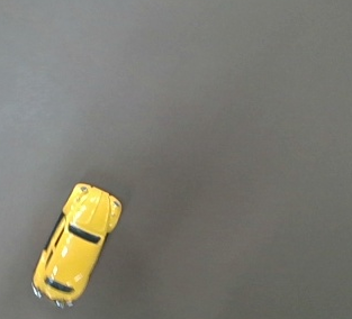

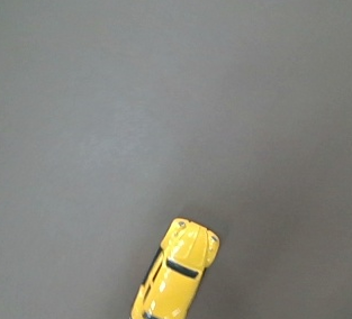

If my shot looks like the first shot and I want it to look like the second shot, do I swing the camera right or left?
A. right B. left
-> B.
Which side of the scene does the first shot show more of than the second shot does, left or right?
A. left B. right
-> B.
